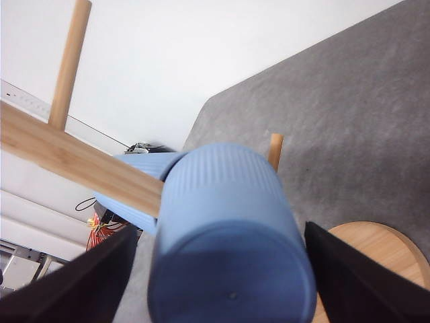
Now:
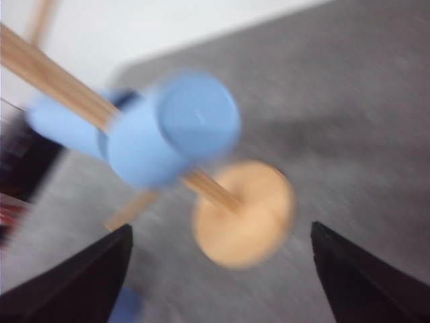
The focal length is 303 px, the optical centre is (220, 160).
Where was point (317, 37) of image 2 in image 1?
out of view
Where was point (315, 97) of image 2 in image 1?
out of view
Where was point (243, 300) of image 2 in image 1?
out of view
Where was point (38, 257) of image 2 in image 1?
[145, 312]
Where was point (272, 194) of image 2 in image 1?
hidden
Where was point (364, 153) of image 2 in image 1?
out of view
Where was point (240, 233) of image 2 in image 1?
out of view
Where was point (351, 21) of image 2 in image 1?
out of view
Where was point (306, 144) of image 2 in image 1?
out of view
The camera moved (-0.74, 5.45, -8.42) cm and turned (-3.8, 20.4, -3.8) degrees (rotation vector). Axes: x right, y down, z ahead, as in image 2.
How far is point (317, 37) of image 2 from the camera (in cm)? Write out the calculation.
Match in image 1: out of view, so can't triangulate
Depth ≈ 49.2 cm
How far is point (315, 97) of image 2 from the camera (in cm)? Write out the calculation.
Match in image 1: out of view, so can't triangulate
Depth ≈ 43.4 cm
